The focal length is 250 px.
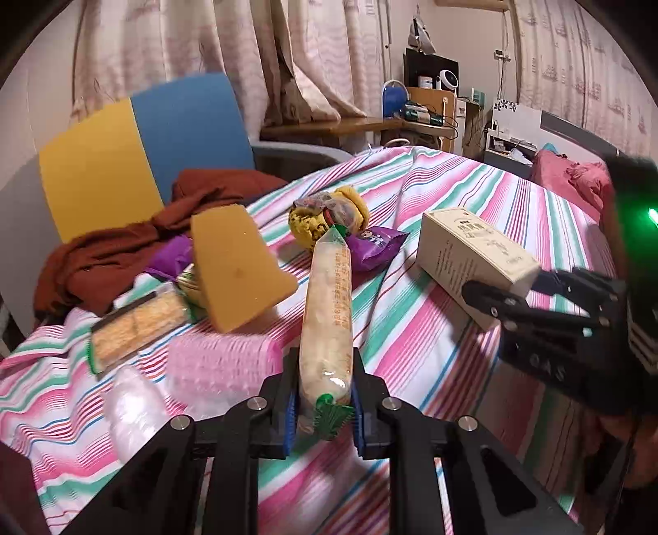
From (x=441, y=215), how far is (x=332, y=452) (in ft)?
0.601

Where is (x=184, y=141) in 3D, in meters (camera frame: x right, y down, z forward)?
(-0.458, -0.481, 0.639)

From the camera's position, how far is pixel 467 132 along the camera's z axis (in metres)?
1.760

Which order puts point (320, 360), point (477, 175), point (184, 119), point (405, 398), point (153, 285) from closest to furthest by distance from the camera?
point (320, 360) < point (405, 398) < point (153, 285) < point (477, 175) < point (184, 119)

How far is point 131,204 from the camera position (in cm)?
59.0

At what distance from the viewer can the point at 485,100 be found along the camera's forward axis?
1676 millimetres

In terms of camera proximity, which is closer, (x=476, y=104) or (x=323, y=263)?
(x=323, y=263)

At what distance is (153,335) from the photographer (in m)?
0.166

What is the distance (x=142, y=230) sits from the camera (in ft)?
0.872

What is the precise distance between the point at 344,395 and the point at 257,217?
0.264 meters

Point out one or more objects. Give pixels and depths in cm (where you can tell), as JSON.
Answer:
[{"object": "pink pillow", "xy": [576, 177]}, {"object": "purple snack bag", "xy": [376, 247], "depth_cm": 19.2}, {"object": "blue-yellow chair", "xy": [165, 136], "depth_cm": 58.9}, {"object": "yellow sponge wedge", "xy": [239, 268], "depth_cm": 15.0}, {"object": "carton", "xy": [473, 255], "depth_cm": 14.9}, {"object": "striped bed sheet", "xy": [411, 329], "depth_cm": 16.5}]

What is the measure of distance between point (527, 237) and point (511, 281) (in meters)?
0.202

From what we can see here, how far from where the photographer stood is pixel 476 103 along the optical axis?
1.670 m

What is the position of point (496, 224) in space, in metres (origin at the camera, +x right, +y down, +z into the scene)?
(0.230, -0.084, 0.271)

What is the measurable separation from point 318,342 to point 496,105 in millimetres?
2959

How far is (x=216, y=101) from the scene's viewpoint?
0.661m

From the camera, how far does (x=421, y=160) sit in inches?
17.49
